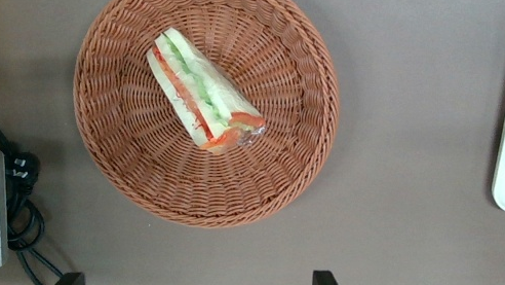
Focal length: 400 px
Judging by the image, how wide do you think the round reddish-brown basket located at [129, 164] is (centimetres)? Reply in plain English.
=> The width of the round reddish-brown basket located at [129, 164] is 28.9 cm.
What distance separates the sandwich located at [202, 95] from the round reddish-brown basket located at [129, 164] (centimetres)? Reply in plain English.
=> Taking depth into account, the sandwich located at [202, 95] and the round reddish-brown basket located at [129, 164] are 16.3 cm apart.
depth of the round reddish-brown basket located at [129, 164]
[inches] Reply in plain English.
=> The z-distance from the camera to the round reddish-brown basket located at [129, 164] is 19.0 in.
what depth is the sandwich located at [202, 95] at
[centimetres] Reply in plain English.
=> Looking through the camera, the sandwich located at [202, 95] is about 38.1 cm away.
